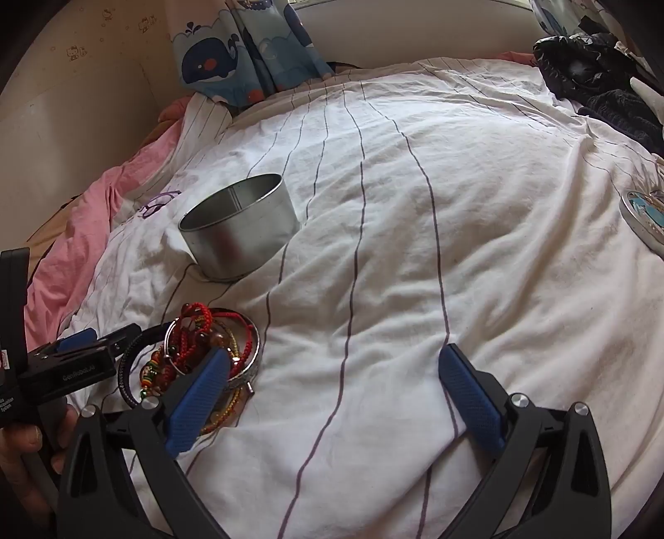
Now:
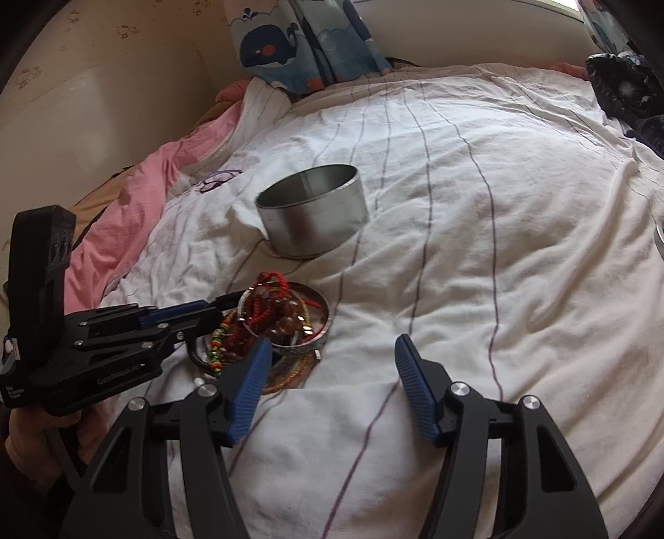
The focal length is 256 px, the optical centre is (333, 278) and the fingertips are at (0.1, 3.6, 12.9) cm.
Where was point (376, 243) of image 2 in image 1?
[304, 256]
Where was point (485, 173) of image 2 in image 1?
[425, 165]
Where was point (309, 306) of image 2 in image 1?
[237, 335]
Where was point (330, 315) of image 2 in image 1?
[259, 342]
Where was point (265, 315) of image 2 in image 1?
[191, 351]
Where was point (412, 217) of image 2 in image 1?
[342, 223]
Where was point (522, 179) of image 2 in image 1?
[466, 167]
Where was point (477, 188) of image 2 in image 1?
[415, 182]
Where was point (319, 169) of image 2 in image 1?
[246, 182]
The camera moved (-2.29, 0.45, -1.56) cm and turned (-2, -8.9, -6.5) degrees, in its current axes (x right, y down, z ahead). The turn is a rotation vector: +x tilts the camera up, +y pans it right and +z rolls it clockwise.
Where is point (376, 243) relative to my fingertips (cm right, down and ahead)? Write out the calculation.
Match in image 1: (304, 256)
Lens distortion: small
Without the rotation = (304, 256) rotated by (2, 8.9, 6.5) degrees = (347, 246)
Shift in x = 347 − 376 = -29 px
Pixels from centre = 347 − 333 = 14 px
Depth = (focal length × move right − pixels from centre × move ahead) / shift = (256 × (-2.29) − 14 × (-1.56)) / (-29) = (-586.24 − (-21.84)) / (-29) = -564.4 / (-29) = 19.5 cm
Right of the camera = (x − centre x) × depth / focal length = (376 − 333) × 19.5 / 256 = 3.3 cm
Down from the camera = (y − centre y) × depth / focal length = (243 − 278) × 19.5 / 256 = -2.7 cm
Offset = (right, down, depth) − fingertips = (3.3, -2.7, 19.5) − (0.1, 3.6, 12.9) = (3.2, -6.3, 6.6) cm
Between the fingers? no
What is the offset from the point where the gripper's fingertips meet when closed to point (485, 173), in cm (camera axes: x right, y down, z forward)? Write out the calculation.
Match in image 1: (425, 165)
Lens distortion: too large to triangulate
Depth by eye ≈ 19.9 cm
Right of the camera ≈ 14.7 cm
Down from the camera ≈ -10.1 cm
Offset = (right, down, depth) − fingertips = (14.7, -10.1, 19.9) − (0.1, 3.6, 12.9) = (14.6, -13.7, 7.0) cm
Between the fingers? no
